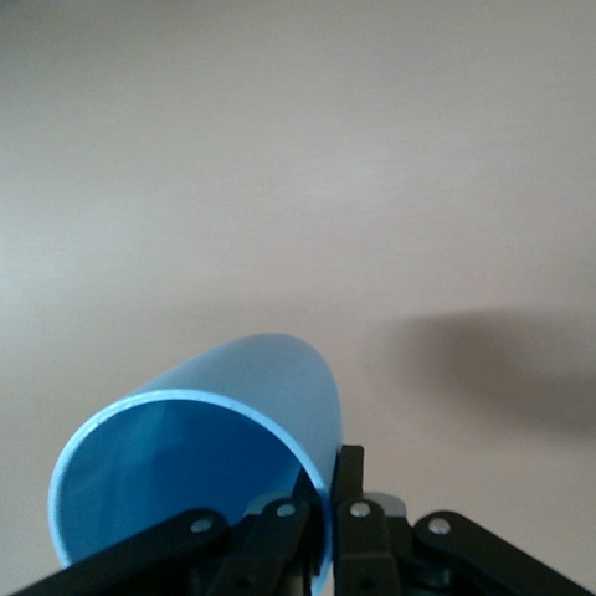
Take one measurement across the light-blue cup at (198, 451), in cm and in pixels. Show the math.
Physical size ≈ 7.0 cm
Edges: (73, 438), (334, 467)
Apparent size = √((334 − 73)² + (467 − 438)²) = 263 px
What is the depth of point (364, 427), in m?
0.355
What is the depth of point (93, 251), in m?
0.428
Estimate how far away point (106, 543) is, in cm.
14.0
